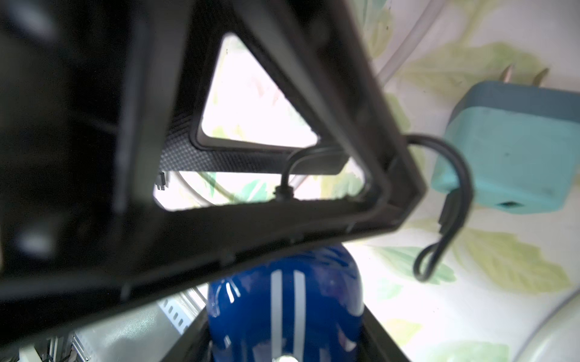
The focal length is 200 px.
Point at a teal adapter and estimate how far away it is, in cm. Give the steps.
Pixel: (514, 126)
Opposite edges: (503, 210), (520, 85)
Size in the image = √((520 - 503)² + (210 - 85)²) = 126 px
Actual size ≈ 5.8 cm
Distance = focal length · actual size / size in the image = 200 · 5.8 / 126 = 9.2 cm
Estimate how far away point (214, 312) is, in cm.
6.5
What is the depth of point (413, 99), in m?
0.120
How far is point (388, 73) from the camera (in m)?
0.123
